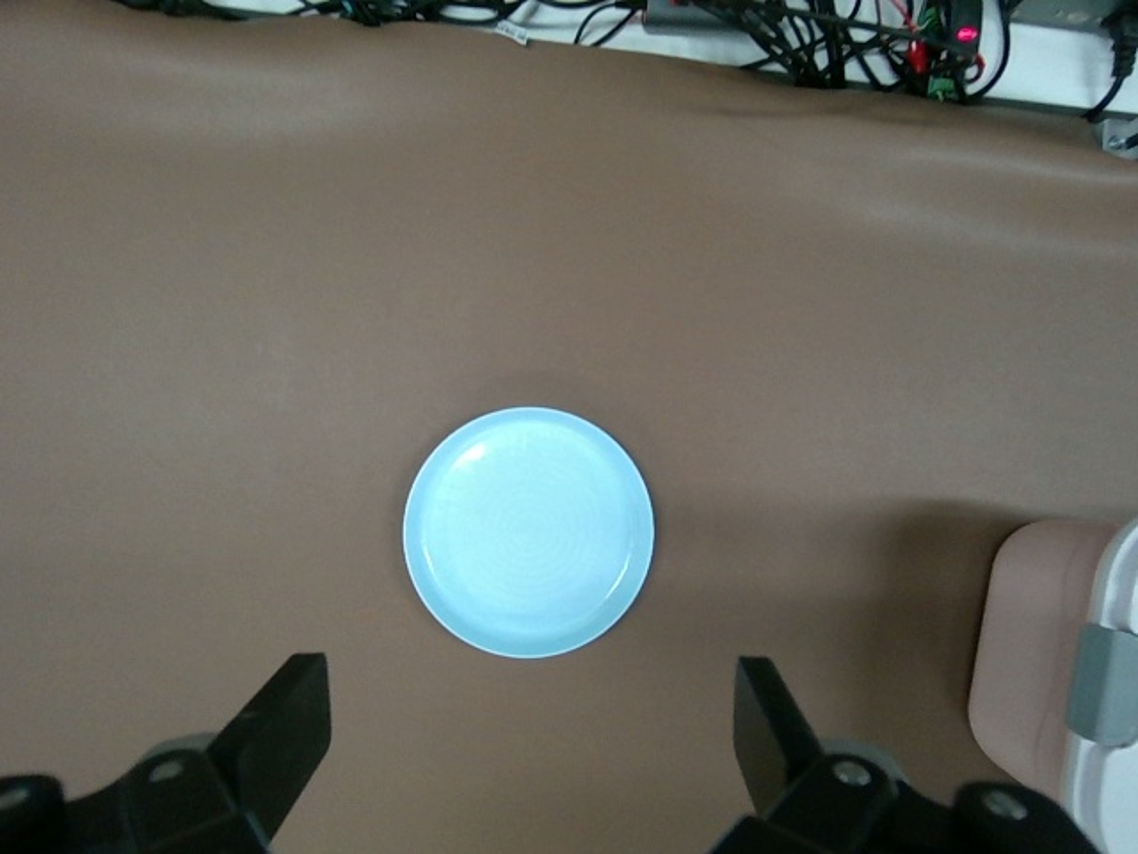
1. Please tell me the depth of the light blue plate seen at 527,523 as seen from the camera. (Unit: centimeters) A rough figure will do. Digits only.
53
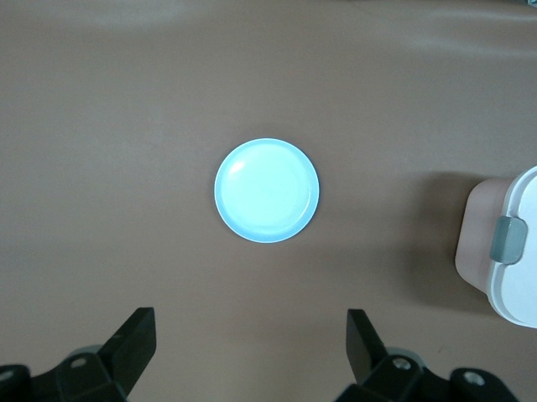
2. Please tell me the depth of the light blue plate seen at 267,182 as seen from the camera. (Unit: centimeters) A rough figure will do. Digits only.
59
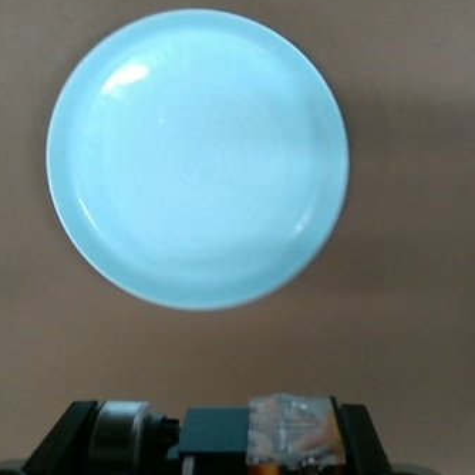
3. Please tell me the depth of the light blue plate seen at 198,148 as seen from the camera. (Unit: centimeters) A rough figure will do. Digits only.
35
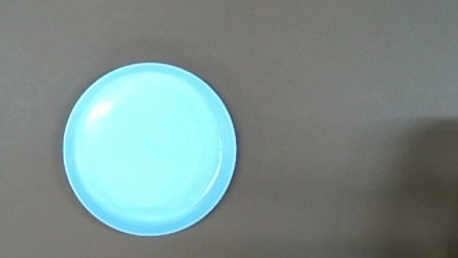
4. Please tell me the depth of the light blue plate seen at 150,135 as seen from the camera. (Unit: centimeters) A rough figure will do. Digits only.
59
